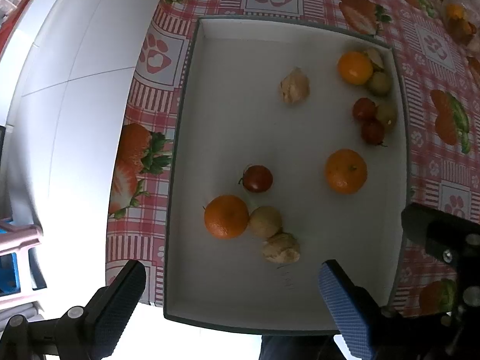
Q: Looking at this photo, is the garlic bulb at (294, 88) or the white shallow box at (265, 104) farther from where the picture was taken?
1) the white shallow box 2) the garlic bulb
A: 1) the white shallow box
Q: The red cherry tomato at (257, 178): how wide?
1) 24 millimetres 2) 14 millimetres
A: 1) 24 millimetres
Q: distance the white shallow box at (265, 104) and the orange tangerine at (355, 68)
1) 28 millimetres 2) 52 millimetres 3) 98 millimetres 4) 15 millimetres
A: 3) 98 millimetres
